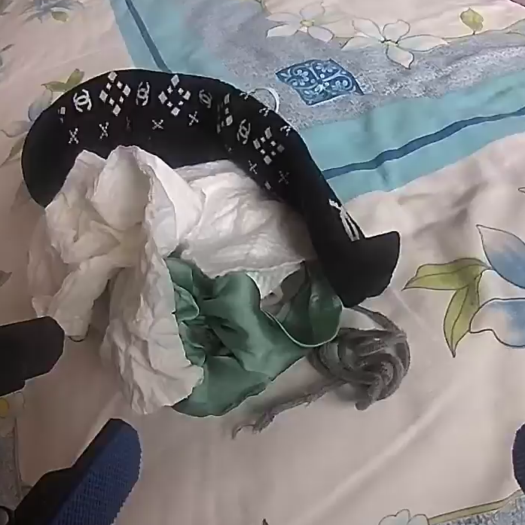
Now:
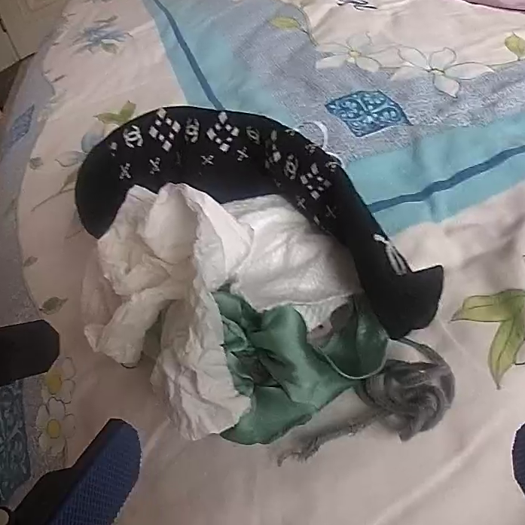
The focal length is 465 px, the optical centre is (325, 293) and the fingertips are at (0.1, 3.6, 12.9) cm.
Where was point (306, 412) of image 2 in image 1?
[260, 382]
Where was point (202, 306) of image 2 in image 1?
[153, 272]
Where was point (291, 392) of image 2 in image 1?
[245, 361]
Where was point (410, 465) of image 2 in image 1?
[367, 434]
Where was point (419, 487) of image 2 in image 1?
[376, 457]
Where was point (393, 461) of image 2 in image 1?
[349, 431]
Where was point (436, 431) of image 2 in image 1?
[392, 399]
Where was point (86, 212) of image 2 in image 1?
[33, 179]
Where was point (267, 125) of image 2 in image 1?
[220, 88]
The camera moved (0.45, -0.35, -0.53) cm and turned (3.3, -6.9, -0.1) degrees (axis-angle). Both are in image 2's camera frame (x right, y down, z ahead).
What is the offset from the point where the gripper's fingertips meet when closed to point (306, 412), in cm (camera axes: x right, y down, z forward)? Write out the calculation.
In image 1: (260, 382)
Lens distortion: too large to triangulate
Depth by eye ≈ 22.7 cm
Right of the camera = (x − centre x) × depth ÷ focal length = (306 − 325) × 22.7 ÷ 465 = -0.9 cm
Down from the camera = (y − centre y) × depth ÷ focal length = (412 − 293) × 22.7 ÷ 465 = 5.8 cm
From the fingertips = (right, down, depth) − fingertips = (-0.9, 5.8, 22.7) − (0.1, 3.6, 12.9) = (-1.0, 2.2, 9.8) cm
Between the fingers? no
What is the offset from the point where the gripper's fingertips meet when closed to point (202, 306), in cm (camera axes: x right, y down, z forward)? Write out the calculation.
In image 1: (153, 272)
Lens distortion: too large to triangulate
Depth by eye ≈ 18.7 cm
Right of the camera ≈ -5.1 cm
Down from the camera ≈ 0.5 cm
From the fingertips = (right, down, depth) − fingertips = (-5.1, 0.5, 18.7) − (0.1, 3.6, 12.9) = (-5.2, -3.1, 5.8) cm
Between the fingers? no
